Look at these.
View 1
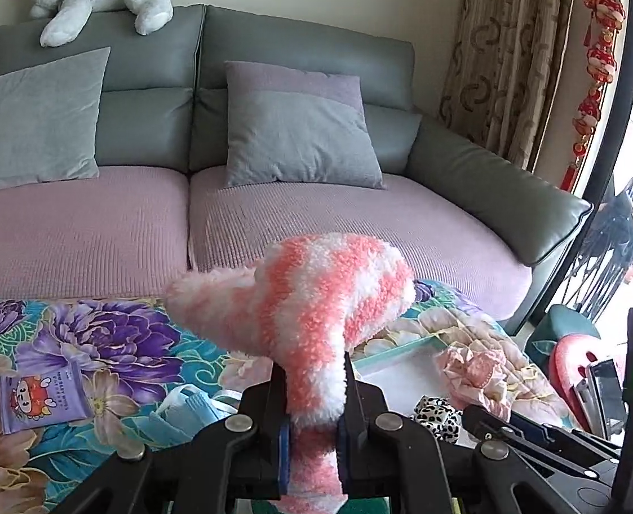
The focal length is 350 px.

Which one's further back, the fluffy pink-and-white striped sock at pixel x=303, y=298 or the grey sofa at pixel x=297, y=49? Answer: The grey sofa
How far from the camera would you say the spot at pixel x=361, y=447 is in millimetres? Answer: 70 mm
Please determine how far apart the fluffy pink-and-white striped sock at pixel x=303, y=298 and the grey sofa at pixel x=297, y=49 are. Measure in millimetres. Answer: 1085 mm
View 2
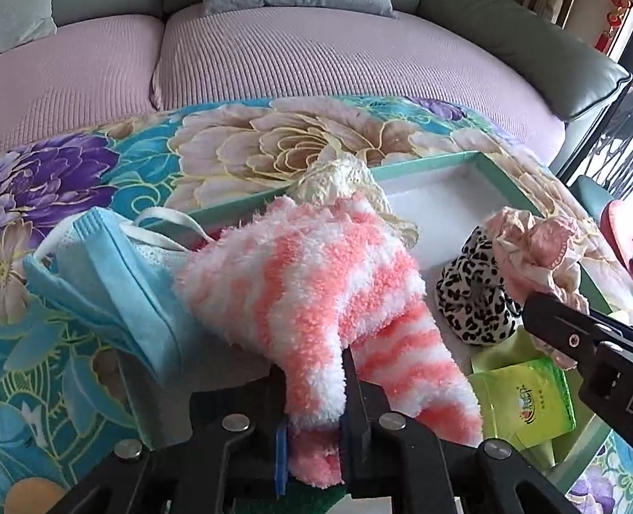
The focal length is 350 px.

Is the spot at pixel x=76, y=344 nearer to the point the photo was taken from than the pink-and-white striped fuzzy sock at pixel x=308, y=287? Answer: Nope
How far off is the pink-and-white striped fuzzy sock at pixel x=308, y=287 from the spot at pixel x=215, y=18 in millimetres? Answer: 622 mm
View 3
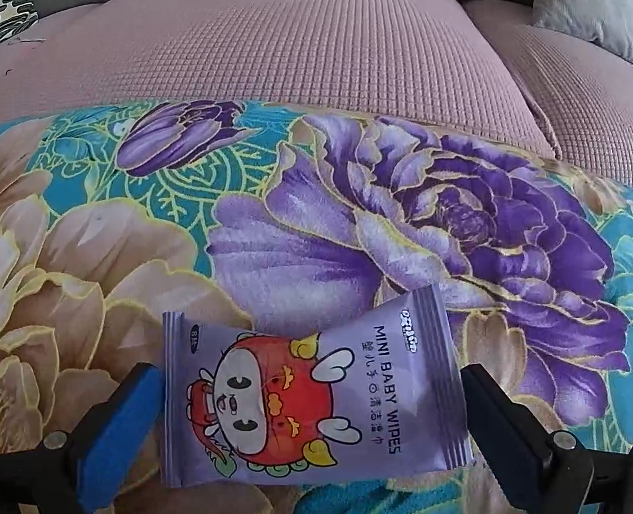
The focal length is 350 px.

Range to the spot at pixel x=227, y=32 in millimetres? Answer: 264 mm
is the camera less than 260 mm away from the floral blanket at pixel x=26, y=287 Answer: Yep
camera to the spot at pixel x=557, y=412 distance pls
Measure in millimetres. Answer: 104 mm
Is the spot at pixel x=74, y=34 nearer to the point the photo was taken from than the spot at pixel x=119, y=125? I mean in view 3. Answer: Nope
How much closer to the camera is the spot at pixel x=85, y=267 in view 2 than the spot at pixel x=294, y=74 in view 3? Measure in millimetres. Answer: 110 mm
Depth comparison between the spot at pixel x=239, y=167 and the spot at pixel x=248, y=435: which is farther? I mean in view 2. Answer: The spot at pixel x=239, y=167
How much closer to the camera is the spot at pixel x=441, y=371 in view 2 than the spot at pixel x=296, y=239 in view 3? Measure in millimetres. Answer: 38 mm
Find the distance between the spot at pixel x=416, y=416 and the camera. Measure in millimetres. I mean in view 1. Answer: 292 mm
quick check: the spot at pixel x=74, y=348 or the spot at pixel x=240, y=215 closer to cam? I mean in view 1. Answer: The spot at pixel x=74, y=348
